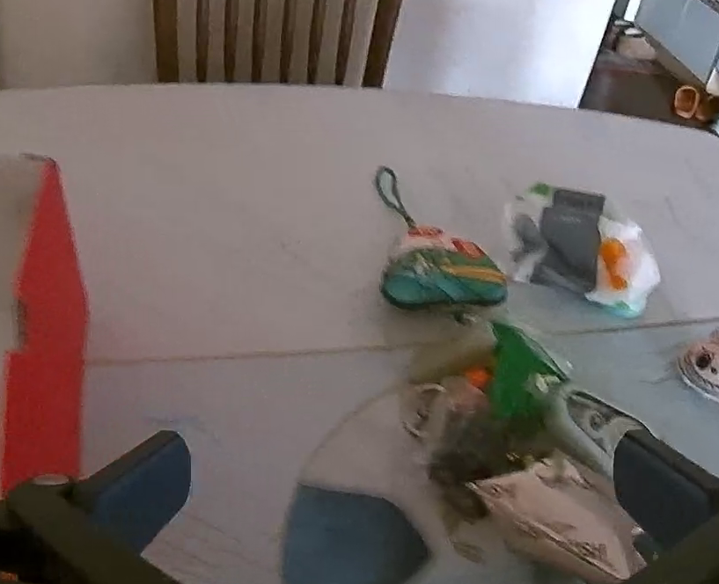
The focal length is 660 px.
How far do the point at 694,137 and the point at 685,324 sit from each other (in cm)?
30.3

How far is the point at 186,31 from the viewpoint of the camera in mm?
1050

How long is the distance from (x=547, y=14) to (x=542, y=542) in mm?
1254

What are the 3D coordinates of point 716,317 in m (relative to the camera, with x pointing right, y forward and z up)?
(0.262, 0.436, -0.020)

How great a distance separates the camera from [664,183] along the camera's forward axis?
55.1cm

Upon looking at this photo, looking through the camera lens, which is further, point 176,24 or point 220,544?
point 176,24

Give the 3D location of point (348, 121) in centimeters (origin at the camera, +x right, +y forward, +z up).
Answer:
(-1.0, 53.9, 14.2)

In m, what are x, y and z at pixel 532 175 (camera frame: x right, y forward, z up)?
(0.142, 0.525, 0.096)

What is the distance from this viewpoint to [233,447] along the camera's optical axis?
32.1 cm

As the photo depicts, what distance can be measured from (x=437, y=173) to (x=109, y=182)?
249mm

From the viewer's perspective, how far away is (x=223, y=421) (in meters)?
0.331

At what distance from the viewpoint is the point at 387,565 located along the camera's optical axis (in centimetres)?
28.8

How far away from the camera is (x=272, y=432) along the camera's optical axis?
331 mm

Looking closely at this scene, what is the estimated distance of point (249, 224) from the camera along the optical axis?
0.437 meters

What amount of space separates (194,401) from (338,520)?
98mm

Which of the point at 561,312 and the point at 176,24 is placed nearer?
the point at 561,312

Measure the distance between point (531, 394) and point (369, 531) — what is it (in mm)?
105

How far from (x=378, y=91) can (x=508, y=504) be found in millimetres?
417

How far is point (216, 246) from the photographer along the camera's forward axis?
0.419 metres

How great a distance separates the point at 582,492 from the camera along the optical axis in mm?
272

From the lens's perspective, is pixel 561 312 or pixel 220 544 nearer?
pixel 220 544

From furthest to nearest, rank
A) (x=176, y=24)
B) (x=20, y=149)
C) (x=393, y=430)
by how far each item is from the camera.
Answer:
(x=176, y=24) > (x=20, y=149) > (x=393, y=430)

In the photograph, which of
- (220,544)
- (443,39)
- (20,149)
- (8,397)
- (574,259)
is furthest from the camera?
(443,39)
